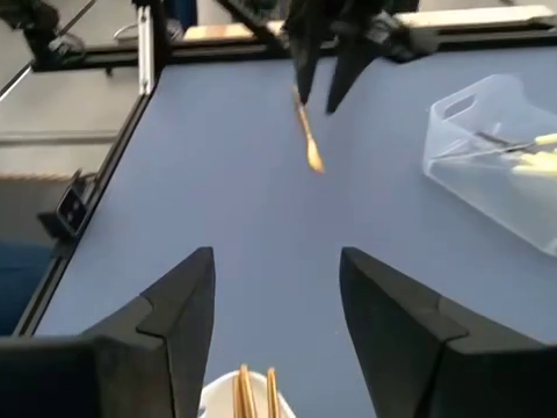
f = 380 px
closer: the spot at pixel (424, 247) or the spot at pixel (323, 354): spot at pixel (323, 354)
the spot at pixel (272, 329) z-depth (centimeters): 34.3
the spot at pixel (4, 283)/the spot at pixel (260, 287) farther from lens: spot at pixel (4, 283)
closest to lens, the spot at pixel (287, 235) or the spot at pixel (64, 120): spot at pixel (287, 235)
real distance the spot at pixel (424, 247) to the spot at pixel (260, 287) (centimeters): 17.3
